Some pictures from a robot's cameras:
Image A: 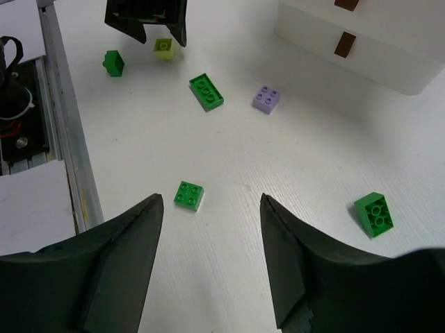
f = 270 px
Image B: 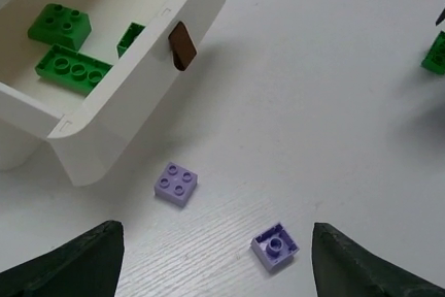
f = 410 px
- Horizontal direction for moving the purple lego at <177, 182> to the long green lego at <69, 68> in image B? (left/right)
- left
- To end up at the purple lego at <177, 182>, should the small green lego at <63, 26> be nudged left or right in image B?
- right
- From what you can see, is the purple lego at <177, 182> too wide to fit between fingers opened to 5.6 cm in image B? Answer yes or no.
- no
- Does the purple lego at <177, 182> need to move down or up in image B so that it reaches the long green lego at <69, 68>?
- up
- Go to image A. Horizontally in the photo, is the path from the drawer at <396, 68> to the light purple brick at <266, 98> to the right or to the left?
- left
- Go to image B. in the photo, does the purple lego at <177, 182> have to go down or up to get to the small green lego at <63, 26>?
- up
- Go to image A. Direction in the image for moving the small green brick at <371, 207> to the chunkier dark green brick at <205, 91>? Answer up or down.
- up
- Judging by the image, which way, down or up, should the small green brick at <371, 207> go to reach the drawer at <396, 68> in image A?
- up
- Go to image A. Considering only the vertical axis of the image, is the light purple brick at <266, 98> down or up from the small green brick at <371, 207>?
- up
